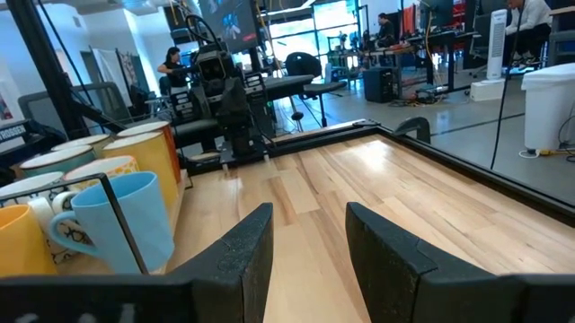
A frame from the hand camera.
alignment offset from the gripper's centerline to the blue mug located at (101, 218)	191 millimeters left and 92 millimeters down
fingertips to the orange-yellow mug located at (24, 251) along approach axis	143 millimeters
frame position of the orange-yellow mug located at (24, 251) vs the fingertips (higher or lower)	lower
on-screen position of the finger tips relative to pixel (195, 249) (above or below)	above
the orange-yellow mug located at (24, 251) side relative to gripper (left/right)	left
